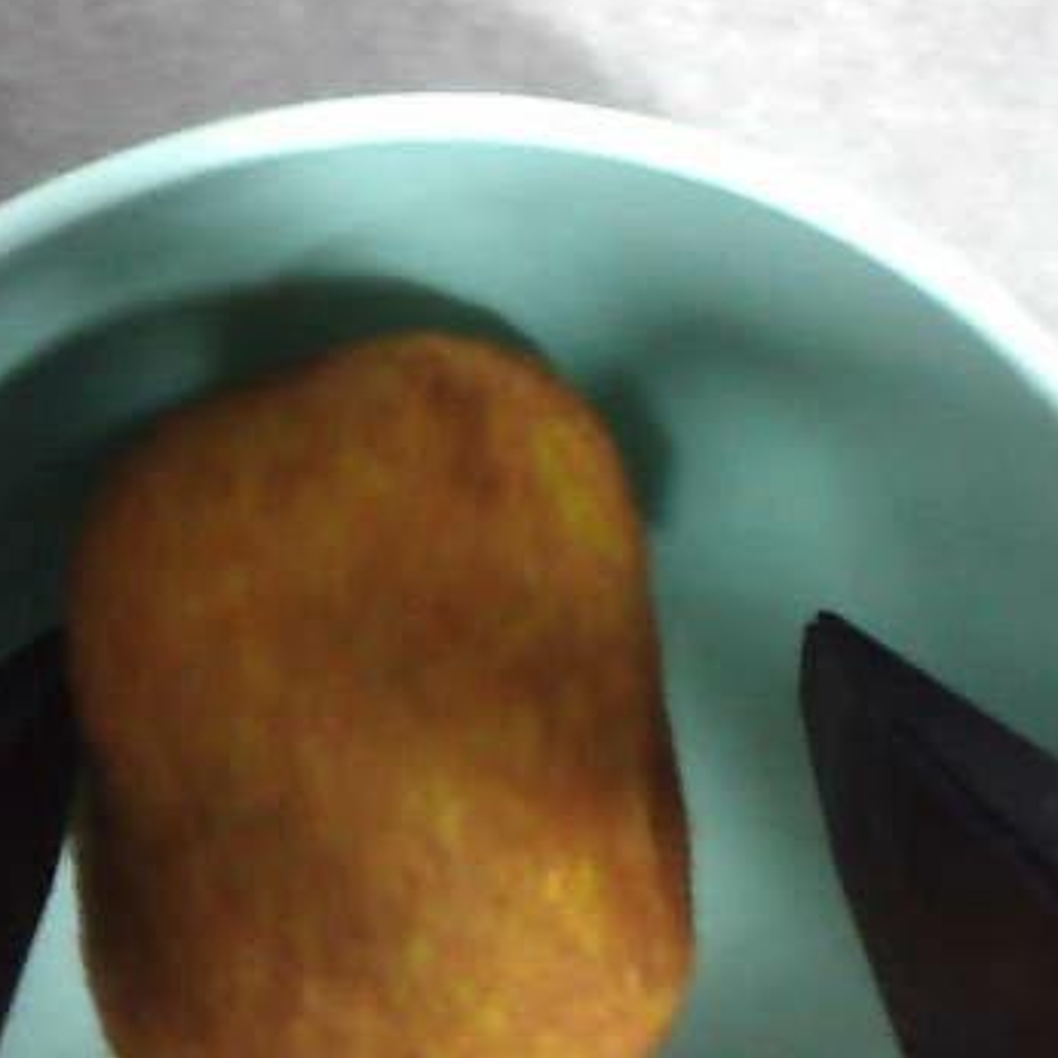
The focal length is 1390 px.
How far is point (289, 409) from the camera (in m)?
0.115
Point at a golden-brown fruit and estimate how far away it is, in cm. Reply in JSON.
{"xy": [381, 817], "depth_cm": 10.0}
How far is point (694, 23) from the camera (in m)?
0.159
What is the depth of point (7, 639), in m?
0.135
